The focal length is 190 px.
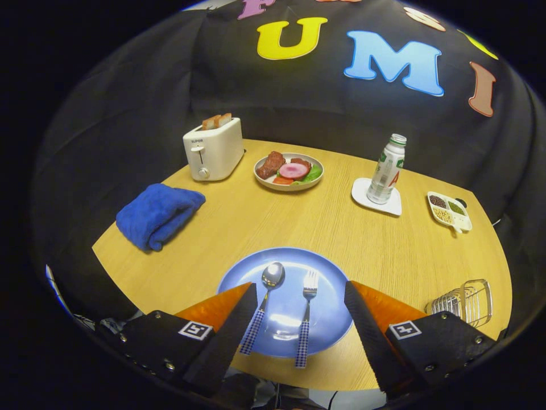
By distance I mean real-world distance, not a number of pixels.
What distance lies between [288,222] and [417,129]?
0.523m

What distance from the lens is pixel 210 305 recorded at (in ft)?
0.309

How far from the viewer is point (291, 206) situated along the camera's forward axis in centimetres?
38.8

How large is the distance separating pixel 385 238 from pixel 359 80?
511 mm

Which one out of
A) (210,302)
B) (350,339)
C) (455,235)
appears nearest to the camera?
(210,302)

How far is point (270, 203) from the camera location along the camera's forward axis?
0.401 meters

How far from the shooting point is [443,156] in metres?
0.406

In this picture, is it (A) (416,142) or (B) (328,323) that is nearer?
(B) (328,323)

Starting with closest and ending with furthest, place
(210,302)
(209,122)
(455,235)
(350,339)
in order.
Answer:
1. (210,302)
2. (350,339)
3. (455,235)
4. (209,122)

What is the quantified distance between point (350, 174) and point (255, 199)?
0.897 feet

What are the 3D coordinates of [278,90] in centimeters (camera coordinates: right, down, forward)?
(-0.2, -44.2, 52.0)

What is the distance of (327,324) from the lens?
19.3 cm

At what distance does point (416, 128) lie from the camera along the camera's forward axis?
40.6 cm

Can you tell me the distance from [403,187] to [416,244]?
0.741ft

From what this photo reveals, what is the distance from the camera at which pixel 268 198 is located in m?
0.414

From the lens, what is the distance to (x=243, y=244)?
1.051 ft

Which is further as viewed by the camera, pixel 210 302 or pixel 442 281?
pixel 442 281

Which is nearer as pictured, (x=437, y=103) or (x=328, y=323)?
(x=328, y=323)

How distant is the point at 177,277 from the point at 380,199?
441mm

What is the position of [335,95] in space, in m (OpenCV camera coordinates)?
(0.174, -0.392, 0.461)

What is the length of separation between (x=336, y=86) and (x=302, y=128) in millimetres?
210

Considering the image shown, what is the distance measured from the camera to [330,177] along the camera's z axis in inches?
18.49

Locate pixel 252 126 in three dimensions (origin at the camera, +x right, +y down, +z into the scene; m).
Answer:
(-0.088, -0.344, 0.662)
